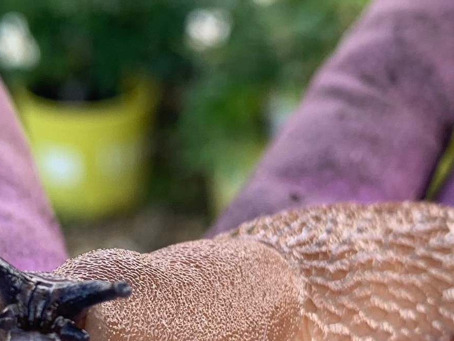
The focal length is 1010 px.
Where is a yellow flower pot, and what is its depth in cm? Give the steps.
Location: (90, 149)
Edges: (40, 175), (152, 117)
Size in pixels = √((152 − 40)² + (175 − 117)²) = 126 px
Real size ≈ 17.0 cm
Distance = focal length × real size ÷ size in pixels = 1010 × 17.0 ÷ 126 = 136.3 cm
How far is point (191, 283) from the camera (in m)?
0.511
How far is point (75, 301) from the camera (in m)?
0.441
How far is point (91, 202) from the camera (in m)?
1.397
